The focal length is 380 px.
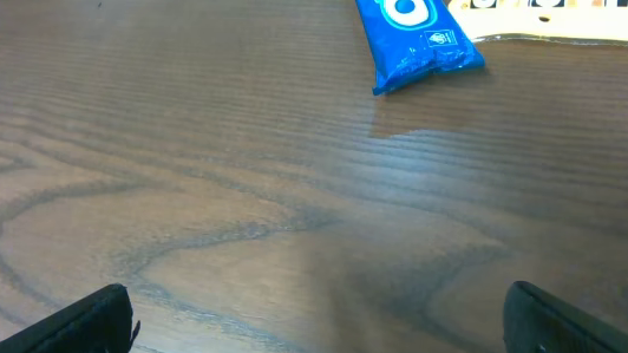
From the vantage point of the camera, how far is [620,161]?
0.613ft

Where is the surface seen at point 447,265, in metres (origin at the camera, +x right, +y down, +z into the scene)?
(0.061, 0.040, 0.176)

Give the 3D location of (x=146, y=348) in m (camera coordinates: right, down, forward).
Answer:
(-0.077, 0.080, 0.176)

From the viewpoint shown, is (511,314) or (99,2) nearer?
(511,314)

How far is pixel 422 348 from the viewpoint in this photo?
162mm

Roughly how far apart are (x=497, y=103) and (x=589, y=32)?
2.44 inches

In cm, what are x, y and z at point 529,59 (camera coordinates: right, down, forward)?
(12.6, -6.8, 22.2)

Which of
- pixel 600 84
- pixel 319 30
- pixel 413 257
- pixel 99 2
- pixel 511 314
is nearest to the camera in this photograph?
pixel 511 314

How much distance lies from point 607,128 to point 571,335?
17.2cm

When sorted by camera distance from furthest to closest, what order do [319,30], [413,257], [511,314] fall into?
1. [319,30]
2. [413,257]
3. [511,314]

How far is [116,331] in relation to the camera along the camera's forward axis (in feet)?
0.29

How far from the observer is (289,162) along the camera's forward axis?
0.692 ft

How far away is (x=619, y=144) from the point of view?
0.19m

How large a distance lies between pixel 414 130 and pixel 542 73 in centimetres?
8.2

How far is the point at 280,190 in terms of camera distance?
204 millimetres

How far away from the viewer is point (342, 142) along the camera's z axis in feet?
0.70

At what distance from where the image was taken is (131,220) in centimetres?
20.8

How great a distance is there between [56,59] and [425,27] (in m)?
0.26

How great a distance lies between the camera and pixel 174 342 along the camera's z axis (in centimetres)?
17.6

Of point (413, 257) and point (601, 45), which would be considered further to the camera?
point (601, 45)

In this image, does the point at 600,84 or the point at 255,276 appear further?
the point at 600,84

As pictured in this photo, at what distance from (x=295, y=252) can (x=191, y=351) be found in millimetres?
65
